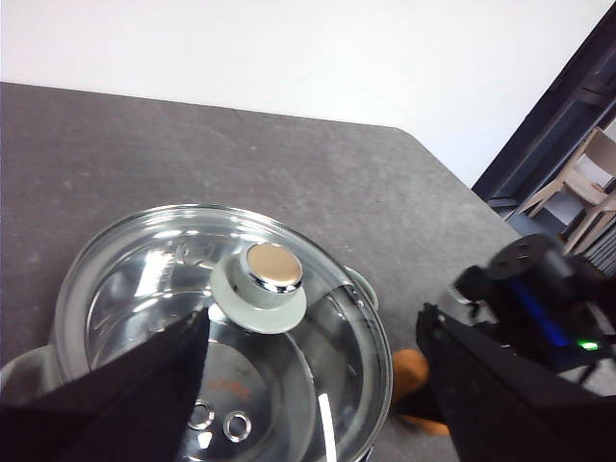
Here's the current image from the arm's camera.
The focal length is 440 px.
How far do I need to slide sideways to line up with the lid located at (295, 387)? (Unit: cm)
1.8 to the left
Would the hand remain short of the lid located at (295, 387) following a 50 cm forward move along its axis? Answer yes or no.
no
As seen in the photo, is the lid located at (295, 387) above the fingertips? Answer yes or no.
no
